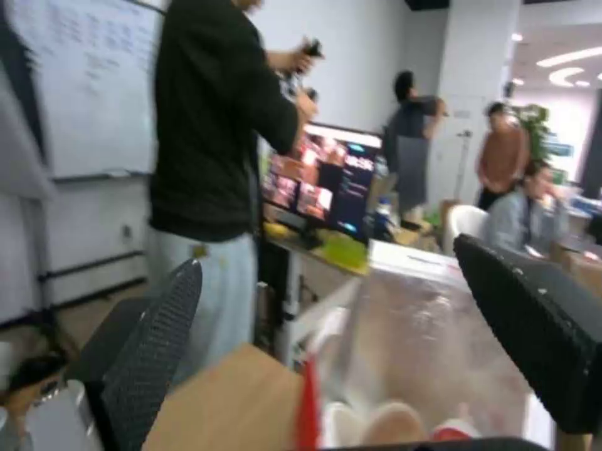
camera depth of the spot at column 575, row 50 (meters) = 4.41
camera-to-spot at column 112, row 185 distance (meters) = 2.28
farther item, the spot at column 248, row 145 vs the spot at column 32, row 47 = spot at column 32, row 47
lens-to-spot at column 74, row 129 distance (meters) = 1.93
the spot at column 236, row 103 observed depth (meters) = 0.79
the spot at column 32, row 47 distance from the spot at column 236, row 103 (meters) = 1.69
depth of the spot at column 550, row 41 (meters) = 4.52
